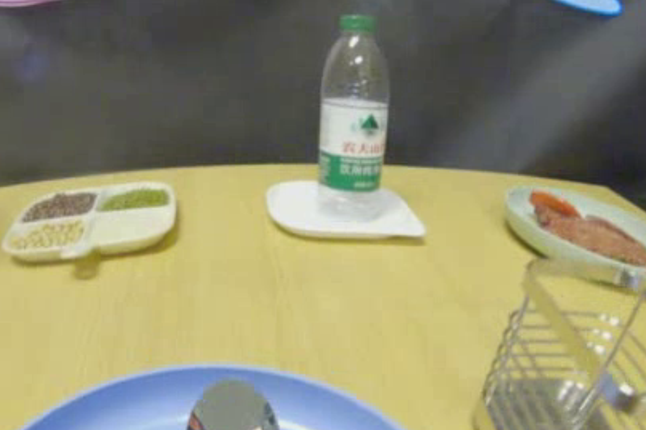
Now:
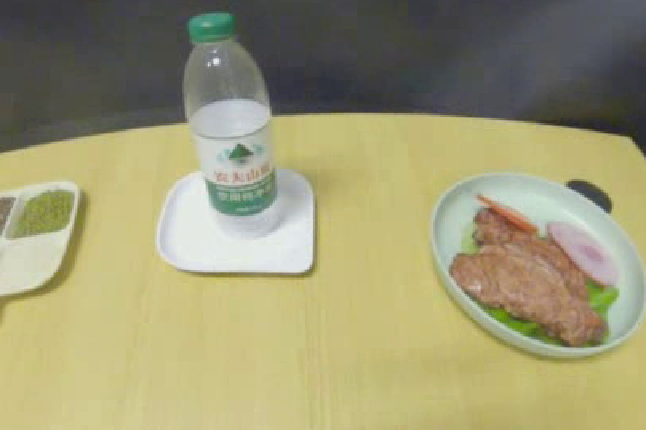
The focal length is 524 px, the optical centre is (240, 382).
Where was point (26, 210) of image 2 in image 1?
[113, 198]
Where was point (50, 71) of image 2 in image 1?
[123, 108]
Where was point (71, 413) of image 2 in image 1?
[211, 335]
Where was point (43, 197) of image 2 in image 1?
[130, 192]
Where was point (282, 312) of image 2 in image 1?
[411, 263]
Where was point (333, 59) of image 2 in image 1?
hidden
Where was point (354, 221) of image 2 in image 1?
[436, 217]
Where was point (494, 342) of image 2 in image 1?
[590, 283]
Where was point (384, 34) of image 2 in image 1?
[416, 100]
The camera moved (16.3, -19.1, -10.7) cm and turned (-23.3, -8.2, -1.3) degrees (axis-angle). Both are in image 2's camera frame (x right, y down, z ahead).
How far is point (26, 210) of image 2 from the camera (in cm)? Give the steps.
In image 1: (113, 198)
Lens distortion: too large to triangulate
Estimated depth ~ 48.6 cm
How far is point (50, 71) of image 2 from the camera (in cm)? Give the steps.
In image 1: (123, 108)
Lens distortion: too large to triangulate
Estimated depth ~ 50.8 cm
